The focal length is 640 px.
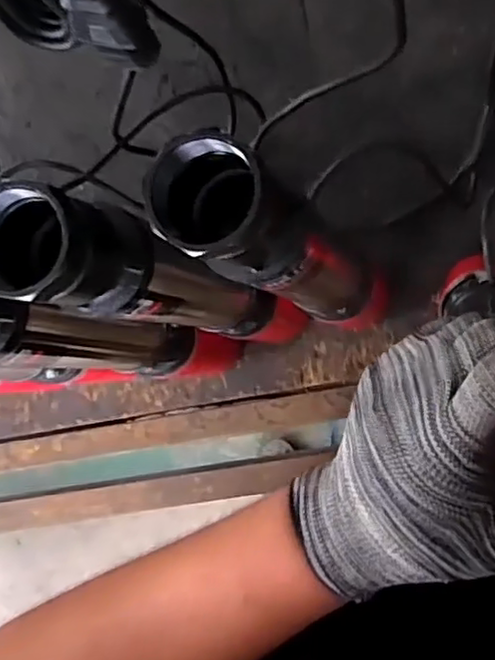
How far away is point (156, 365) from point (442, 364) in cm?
38.4

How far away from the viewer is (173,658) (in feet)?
1.013

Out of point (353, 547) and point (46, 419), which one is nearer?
point (353, 547)

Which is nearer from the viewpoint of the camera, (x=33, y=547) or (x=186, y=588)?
(x=186, y=588)

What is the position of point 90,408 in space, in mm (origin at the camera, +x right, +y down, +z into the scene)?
(-176, 91, 796)

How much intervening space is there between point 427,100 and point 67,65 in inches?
17.71

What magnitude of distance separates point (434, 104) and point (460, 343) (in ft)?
1.729

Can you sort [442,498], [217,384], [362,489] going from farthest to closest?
[217,384]
[362,489]
[442,498]

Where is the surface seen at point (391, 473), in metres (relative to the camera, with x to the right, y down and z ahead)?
(0.057, 0.056, 0.244)

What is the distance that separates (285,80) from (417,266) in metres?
0.282

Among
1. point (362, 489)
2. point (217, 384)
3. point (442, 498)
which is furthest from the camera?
point (217, 384)

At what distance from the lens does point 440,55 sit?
682mm

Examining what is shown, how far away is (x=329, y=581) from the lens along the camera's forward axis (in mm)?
287

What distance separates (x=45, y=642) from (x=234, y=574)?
98 millimetres

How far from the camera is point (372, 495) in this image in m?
0.262

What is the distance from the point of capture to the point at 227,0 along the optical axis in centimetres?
76.8

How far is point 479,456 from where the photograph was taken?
8.71 inches

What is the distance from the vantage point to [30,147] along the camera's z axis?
0.817 m

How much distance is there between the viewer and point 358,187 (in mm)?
679

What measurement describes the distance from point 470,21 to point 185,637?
2.166ft

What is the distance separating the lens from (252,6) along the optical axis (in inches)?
29.82

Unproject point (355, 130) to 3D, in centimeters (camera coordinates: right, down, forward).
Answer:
(12.4, -22.5, 70.5)

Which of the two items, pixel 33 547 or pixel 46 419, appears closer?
pixel 46 419
